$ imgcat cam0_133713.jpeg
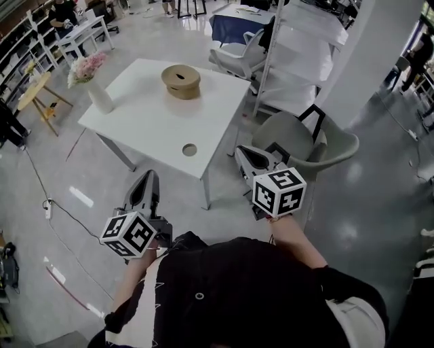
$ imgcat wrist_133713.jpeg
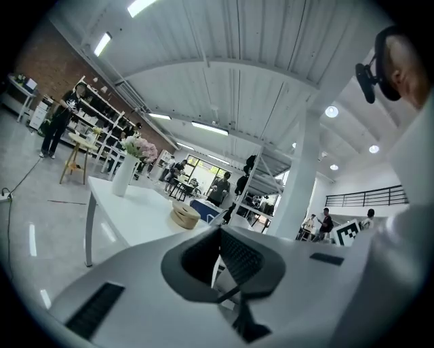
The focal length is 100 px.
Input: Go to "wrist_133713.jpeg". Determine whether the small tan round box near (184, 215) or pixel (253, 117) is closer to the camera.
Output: The small tan round box near (184, 215).
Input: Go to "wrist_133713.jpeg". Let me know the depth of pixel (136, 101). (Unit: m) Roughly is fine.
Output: 2.9m.
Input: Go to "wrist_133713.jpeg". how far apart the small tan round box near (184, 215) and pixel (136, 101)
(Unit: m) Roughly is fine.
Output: 5.0m.
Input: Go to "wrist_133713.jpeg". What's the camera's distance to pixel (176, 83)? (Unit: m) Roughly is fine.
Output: 1.9m.
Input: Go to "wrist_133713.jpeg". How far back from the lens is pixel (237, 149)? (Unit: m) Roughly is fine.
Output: 4.0m.
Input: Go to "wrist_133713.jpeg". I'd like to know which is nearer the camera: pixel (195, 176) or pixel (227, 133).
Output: Pixel (227, 133).
